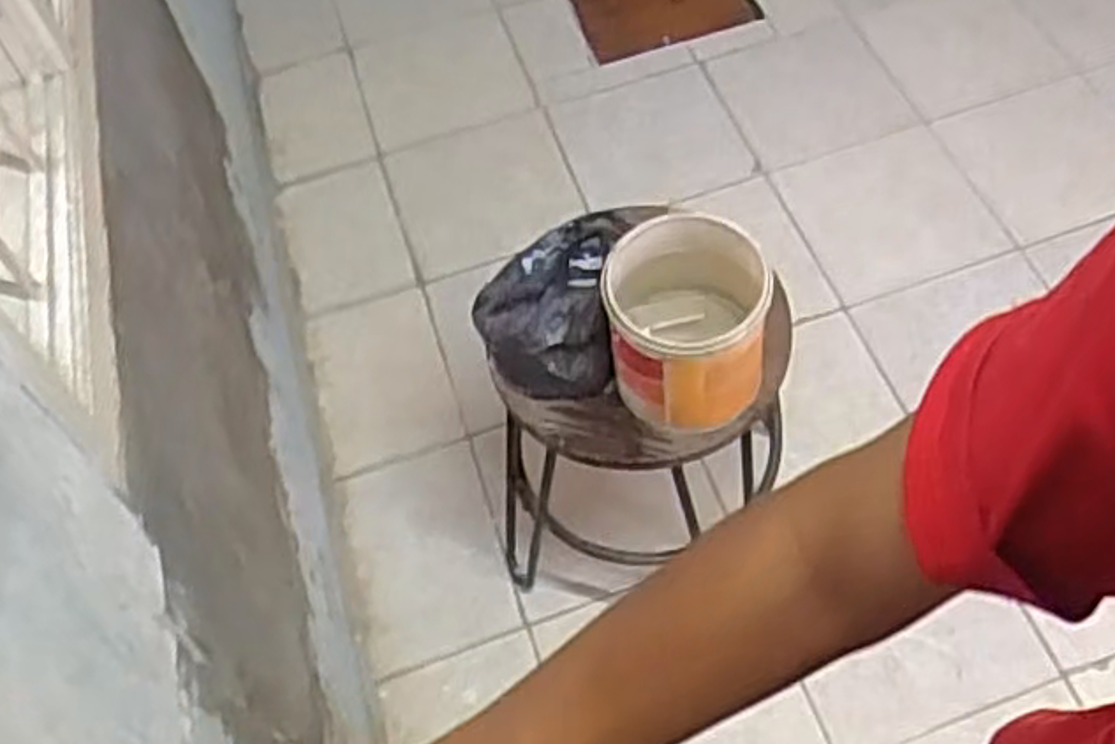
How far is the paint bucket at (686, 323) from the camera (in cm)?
111.2
